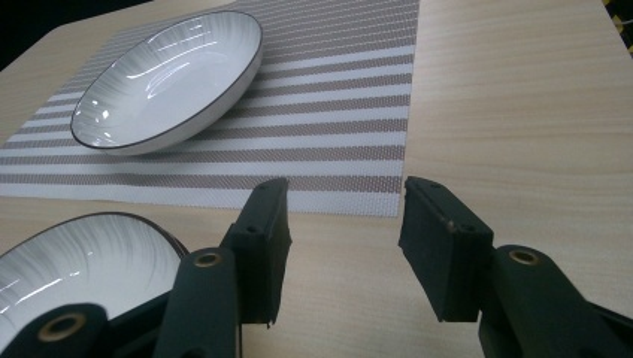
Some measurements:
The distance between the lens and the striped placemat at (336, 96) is 24 centimetres.
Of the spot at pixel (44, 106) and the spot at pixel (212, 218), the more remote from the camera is the spot at pixel (44, 106).
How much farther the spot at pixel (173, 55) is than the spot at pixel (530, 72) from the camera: 14 centimetres.
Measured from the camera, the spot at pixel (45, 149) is 33 centimetres away.
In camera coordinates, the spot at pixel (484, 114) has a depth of 19 centimetres.
